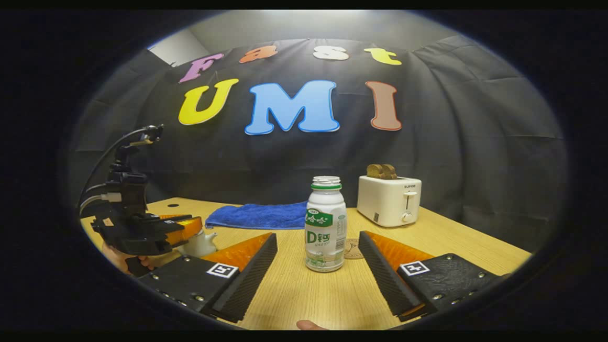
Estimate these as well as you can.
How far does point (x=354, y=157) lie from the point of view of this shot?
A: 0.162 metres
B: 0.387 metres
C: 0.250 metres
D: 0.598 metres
D
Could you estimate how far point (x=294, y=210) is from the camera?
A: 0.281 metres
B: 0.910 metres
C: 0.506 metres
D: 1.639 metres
C
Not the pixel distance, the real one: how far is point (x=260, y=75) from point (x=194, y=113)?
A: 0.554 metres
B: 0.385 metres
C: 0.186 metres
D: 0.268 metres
B
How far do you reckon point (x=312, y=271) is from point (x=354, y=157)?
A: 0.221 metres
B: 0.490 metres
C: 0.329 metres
B
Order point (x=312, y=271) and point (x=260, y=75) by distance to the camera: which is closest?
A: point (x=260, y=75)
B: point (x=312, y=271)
B
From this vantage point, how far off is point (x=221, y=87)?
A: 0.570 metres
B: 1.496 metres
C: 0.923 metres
A
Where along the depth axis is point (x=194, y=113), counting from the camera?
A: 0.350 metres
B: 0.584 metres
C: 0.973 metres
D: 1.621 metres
B
